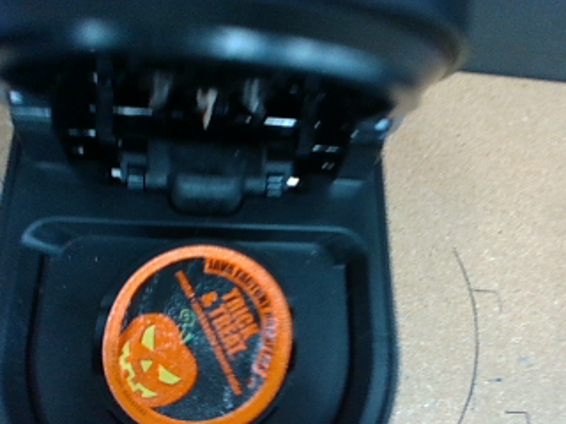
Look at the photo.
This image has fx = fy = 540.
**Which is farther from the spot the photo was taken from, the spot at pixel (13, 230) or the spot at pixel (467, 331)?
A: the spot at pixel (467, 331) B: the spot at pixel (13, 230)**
A

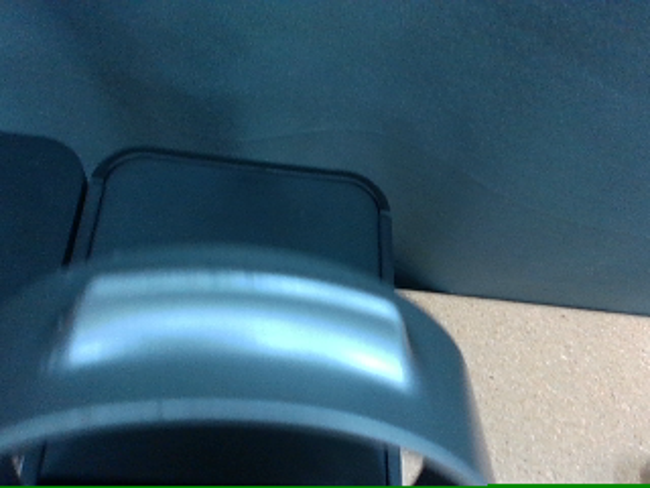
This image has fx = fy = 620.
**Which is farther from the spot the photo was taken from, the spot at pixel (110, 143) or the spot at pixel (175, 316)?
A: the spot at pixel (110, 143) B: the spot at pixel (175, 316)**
A

